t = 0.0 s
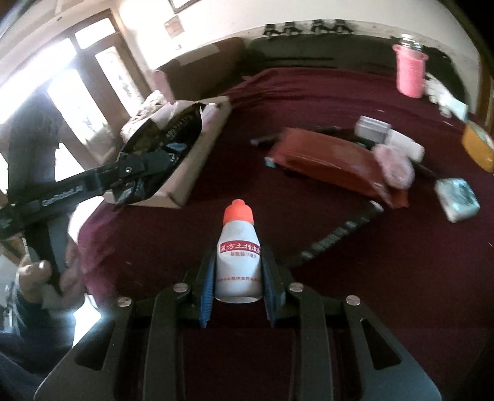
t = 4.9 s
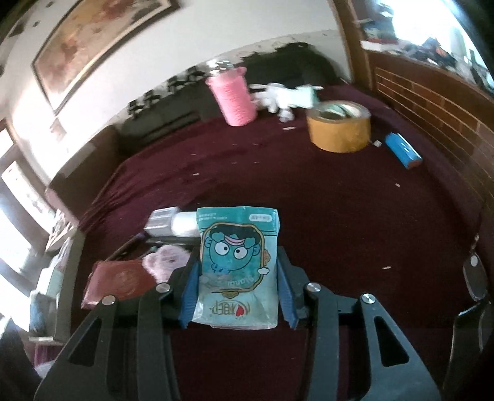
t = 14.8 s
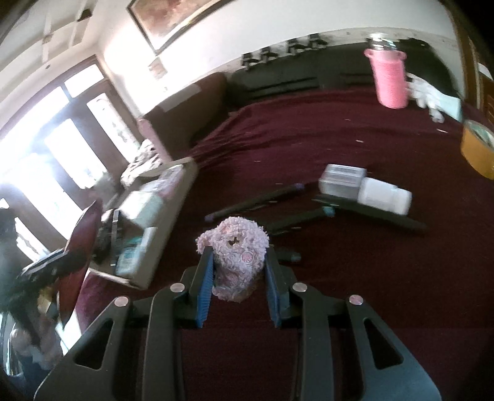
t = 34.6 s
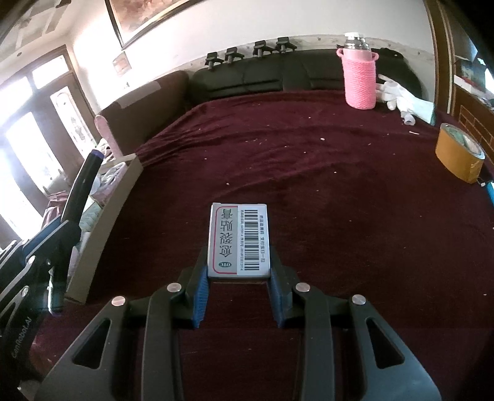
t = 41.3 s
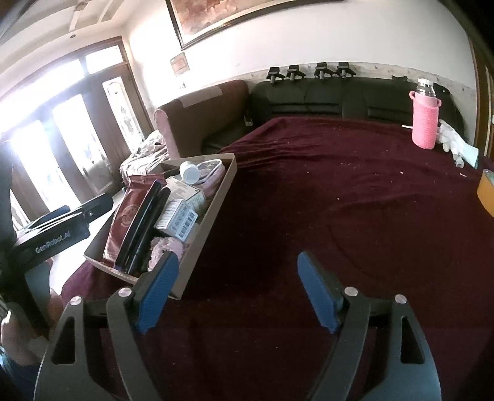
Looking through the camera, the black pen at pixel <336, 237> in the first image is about 16.7 centimeters away.
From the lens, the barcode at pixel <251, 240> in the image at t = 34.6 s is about 10.4 centimeters away.
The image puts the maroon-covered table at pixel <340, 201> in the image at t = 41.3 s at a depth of 25.7 centimeters.
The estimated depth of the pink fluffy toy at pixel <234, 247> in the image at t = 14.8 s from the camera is 11.3 centimeters.
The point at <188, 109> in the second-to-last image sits 146.5 centimeters from the camera.
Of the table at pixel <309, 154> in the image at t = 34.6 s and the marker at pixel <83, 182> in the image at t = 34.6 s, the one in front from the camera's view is the marker.
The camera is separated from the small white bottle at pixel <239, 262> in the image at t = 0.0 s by 9.9 centimeters.
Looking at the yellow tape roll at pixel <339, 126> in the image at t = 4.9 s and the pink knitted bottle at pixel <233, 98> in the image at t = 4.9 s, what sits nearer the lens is the yellow tape roll.
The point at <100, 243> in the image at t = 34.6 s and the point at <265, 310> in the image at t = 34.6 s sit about 24.0 centimeters from each other.
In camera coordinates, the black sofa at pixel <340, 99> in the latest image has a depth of 106.7 centimeters.
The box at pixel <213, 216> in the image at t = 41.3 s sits 28.9 centimeters from the camera.
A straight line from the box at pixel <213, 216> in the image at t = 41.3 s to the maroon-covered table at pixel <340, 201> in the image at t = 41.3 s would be 19.5 centimeters long.
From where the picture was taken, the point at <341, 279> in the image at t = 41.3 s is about 16.7 centimeters away.
